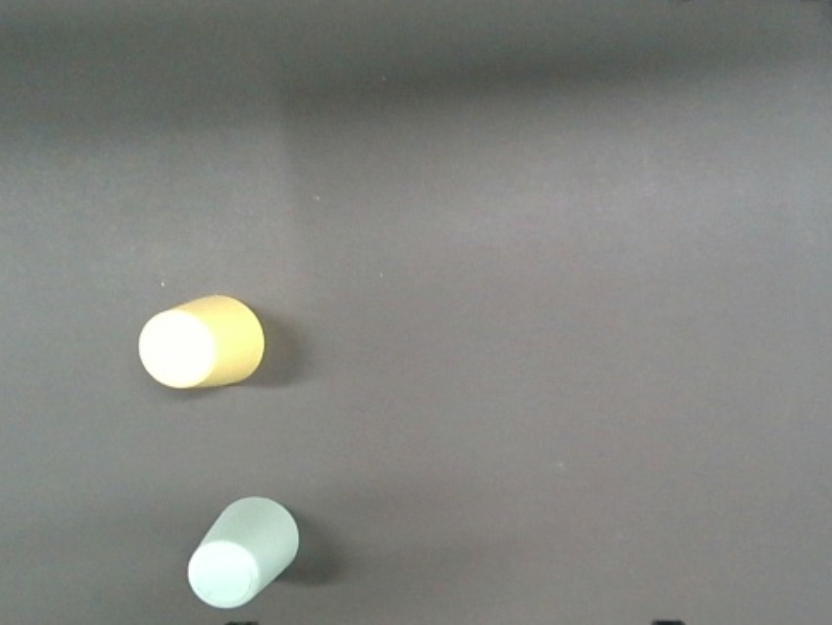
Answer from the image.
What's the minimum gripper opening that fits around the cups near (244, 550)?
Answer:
6.6 cm
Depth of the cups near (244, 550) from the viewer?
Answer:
50.4 cm
